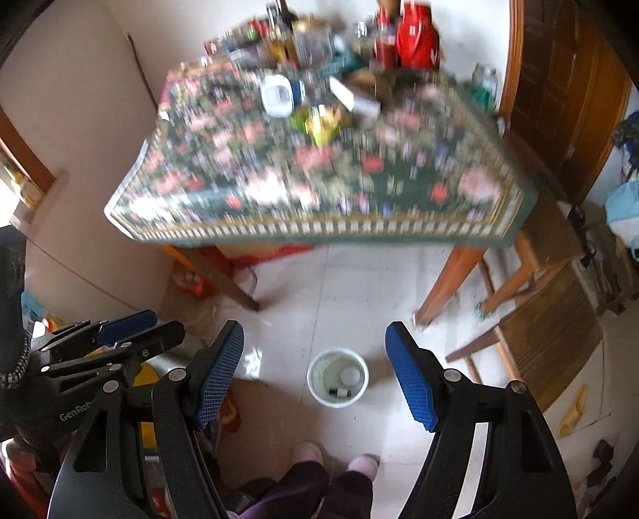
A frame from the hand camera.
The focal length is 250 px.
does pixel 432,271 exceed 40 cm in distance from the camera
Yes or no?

Yes.

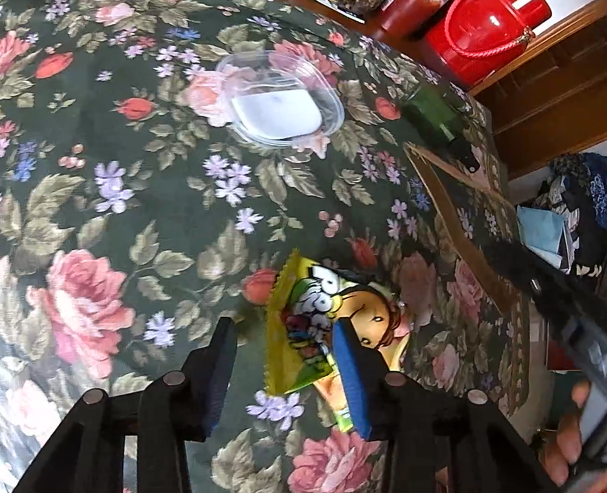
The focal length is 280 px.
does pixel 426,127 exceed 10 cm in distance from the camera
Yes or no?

Yes.

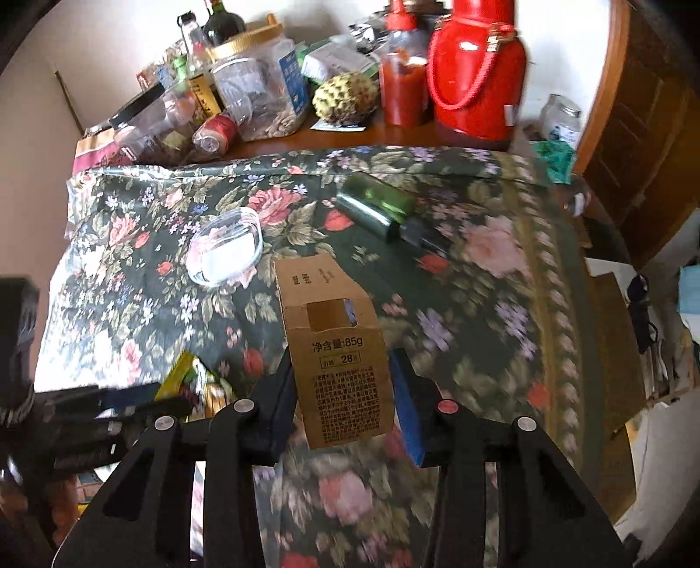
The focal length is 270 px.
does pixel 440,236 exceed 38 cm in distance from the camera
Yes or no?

No.

